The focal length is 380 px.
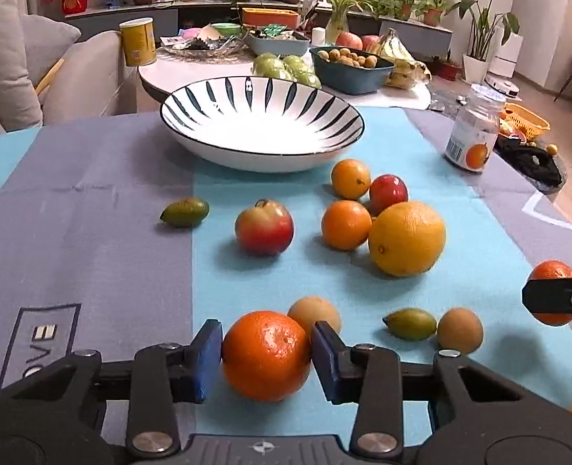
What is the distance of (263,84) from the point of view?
39.8 cm

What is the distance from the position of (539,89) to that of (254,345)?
188.34 inches

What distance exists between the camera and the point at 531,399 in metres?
0.065

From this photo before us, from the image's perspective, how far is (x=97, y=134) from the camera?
337 mm

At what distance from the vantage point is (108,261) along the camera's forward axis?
0.217 m

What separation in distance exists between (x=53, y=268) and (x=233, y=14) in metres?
2.330

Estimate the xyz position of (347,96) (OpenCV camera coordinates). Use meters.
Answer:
(0.138, -0.302, 0.808)

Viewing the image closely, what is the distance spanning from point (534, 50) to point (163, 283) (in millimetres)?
4674

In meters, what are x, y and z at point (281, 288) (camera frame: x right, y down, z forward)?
(-0.002, 0.032, 0.220)

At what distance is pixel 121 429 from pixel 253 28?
3.640 feet

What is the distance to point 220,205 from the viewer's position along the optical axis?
0.271 m

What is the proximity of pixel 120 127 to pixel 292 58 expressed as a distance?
550mm

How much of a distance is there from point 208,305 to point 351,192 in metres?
0.140

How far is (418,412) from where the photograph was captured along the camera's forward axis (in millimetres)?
166

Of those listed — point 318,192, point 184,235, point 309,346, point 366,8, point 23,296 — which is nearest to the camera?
point 309,346

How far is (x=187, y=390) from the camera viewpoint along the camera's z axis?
9.6 cm

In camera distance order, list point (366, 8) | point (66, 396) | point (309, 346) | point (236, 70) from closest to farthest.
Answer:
point (66, 396) → point (309, 346) → point (236, 70) → point (366, 8)

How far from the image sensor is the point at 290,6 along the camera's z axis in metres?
2.097

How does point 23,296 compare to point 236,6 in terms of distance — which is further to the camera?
point 236,6

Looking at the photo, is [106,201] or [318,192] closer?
[106,201]

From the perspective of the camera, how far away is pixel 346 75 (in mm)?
779

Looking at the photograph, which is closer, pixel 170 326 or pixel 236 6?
pixel 170 326

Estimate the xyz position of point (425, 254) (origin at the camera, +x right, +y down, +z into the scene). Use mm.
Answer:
(83, 13, 219)
